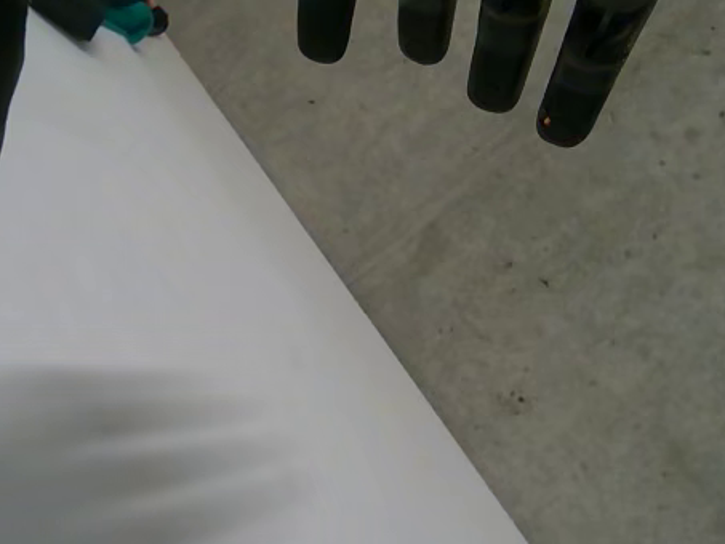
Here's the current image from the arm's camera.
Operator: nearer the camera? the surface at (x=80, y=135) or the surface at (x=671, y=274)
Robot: The surface at (x=80, y=135)
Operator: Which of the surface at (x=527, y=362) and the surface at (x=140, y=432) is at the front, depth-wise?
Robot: The surface at (x=140, y=432)
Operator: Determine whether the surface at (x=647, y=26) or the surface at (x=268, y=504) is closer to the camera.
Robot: The surface at (x=268, y=504)
